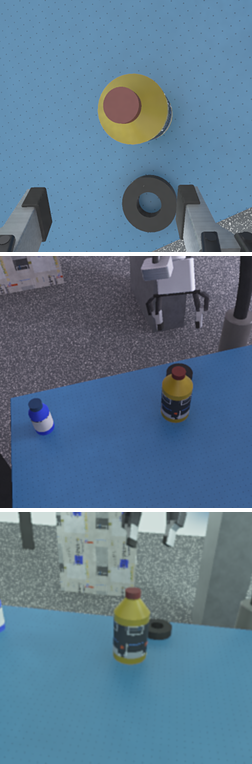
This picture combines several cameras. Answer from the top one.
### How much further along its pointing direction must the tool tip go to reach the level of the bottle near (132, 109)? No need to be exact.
I'd say 8 centimetres.

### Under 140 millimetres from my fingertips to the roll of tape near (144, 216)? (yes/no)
no

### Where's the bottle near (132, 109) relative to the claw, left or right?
The bottle near (132, 109)? right.

